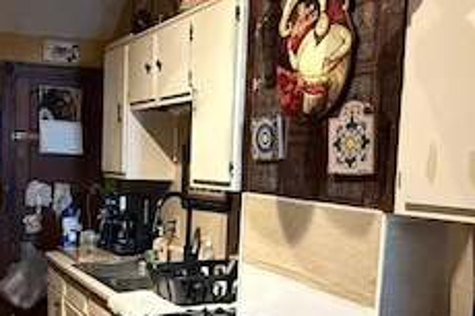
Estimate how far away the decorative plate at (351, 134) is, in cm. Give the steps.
Opposite edges: (352, 99), (351, 177)
Actual span ~ 21.9 cm
Span in pixels = sqrt((352 - 351)**2 + (177 - 99)**2) = 78 px
Focal length ~ 580 px
Depth = focal length * actual span / span in pixels = 580 * 21.9 / 78 = 162.8 cm
